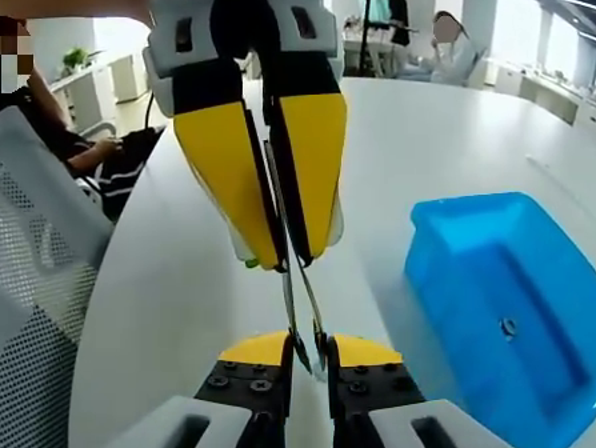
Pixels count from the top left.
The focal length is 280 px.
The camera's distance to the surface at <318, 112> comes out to seventy-eight millimetres.
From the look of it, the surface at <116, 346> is one hundred forty-one millimetres from the camera.
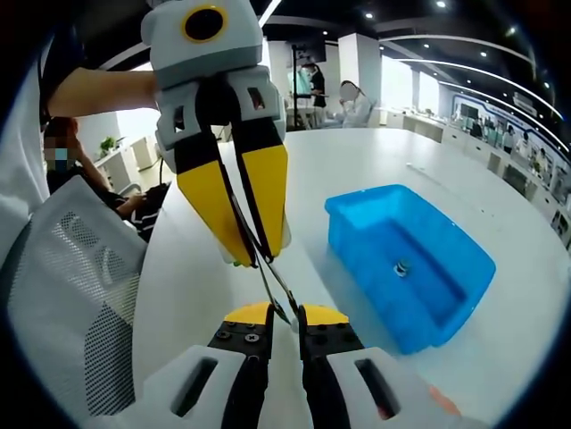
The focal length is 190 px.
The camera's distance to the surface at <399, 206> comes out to two hundred seventeen millimetres.
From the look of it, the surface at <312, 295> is one hundred sixty millimetres from the camera.
